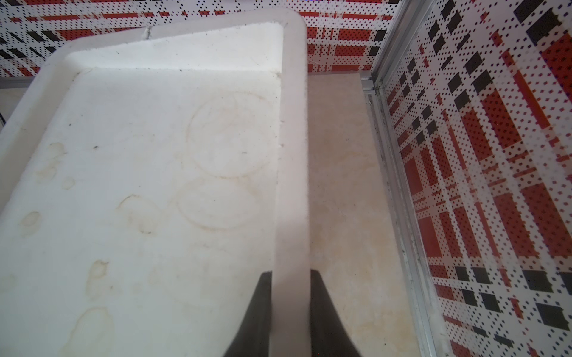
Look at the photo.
What is the distance between the camera and the spot at [139, 170], in cm?
=> 13.1cm
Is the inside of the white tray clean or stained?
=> The inside of the white tray is stained with brownish marks and rings.
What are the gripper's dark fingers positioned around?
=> The rim of the white tray
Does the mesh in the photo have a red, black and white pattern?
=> Yes, the mesh is patterned in red, black and white.
